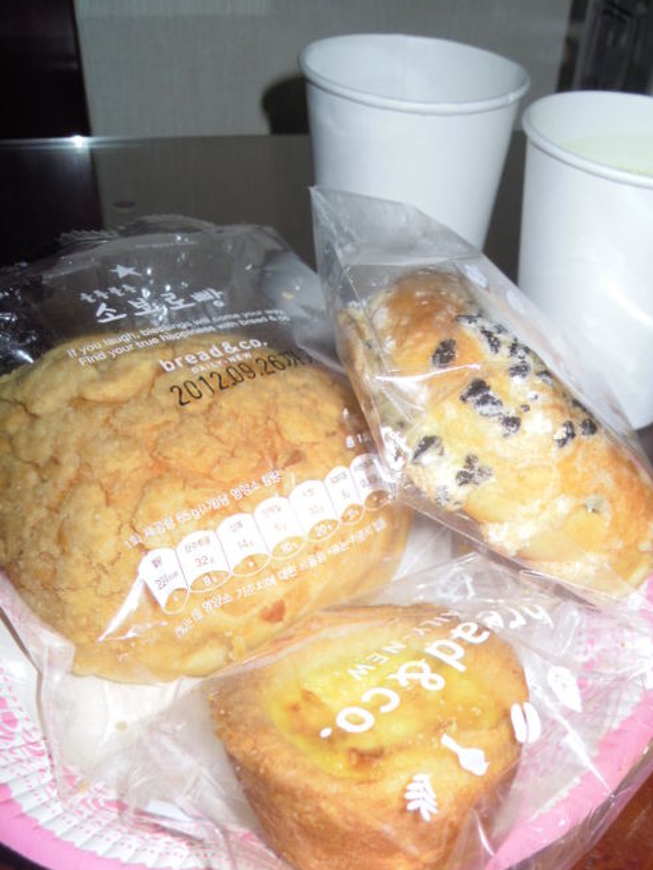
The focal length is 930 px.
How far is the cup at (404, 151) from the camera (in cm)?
32.7
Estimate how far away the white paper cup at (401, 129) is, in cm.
32.7
